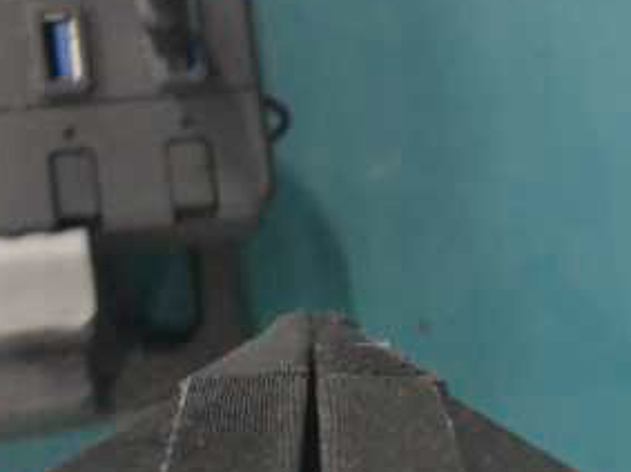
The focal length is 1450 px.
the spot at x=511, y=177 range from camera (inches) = 13
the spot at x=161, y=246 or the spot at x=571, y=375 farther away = spot at x=571, y=375
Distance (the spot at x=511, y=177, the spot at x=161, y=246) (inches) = 4
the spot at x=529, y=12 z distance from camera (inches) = 13
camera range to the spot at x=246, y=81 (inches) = 10
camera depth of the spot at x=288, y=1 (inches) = 13
